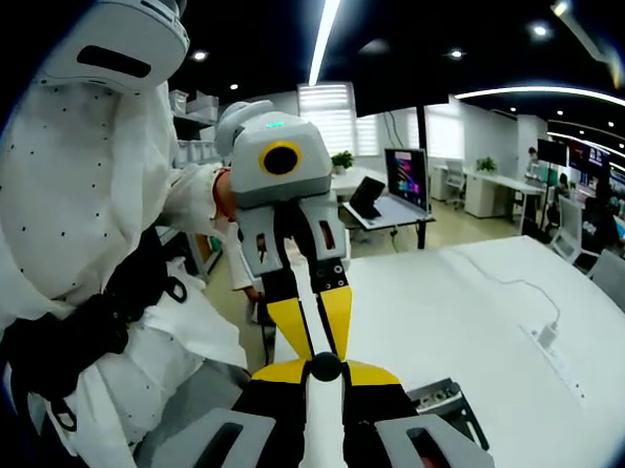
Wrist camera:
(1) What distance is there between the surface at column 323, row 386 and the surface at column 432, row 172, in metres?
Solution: around 4.787m
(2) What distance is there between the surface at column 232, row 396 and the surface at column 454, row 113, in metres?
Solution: around 5.770m
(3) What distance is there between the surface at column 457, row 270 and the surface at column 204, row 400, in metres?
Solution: around 0.718m
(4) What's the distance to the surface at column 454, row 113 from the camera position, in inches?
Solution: around 150.6in
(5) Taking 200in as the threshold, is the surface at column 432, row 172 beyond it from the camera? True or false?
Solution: false
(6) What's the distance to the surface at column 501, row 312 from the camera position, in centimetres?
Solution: around 38.5cm
